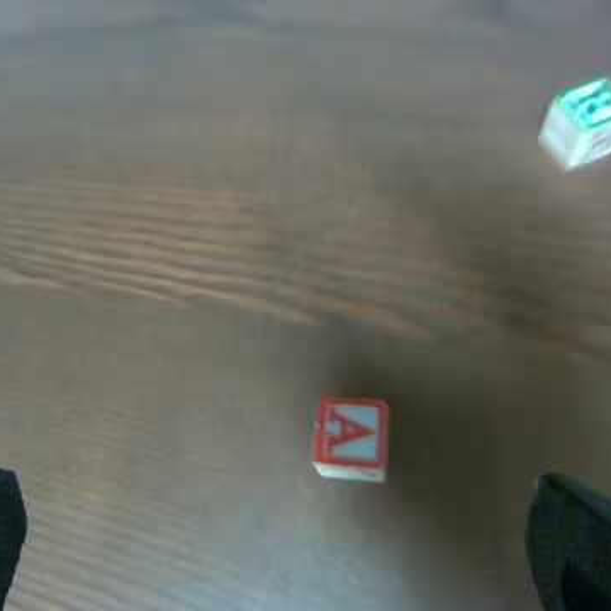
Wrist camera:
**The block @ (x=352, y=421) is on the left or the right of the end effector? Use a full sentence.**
To reach the block @ (x=352, y=421), the hand has to go right.

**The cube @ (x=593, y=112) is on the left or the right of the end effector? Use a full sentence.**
To reach the cube @ (x=593, y=112), the hand has to go right.

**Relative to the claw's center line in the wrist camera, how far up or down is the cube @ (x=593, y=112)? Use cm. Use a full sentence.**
Measured in the wrist cam image, the cube @ (x=593, y=112)'s vertical distance from the end effector's aim line is 3.7 centimetres up.

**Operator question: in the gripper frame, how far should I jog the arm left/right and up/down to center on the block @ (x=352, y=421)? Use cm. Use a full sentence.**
The sideways and vertical offset from the gripper's axis to the block @ (x=352, y=421) is 3.6 centimetres right and 7.7 centimetres down.

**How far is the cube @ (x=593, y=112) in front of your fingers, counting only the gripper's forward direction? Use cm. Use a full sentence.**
The gripper's remaining advance to be level with the cube @ (x=593, y=112) is 23.3 centimetres.

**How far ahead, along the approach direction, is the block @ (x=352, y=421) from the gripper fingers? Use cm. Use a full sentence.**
In the pointing direction, the distance still to close between the jaws and the block @ (x=352, y=421) is 12.1 centimetres.

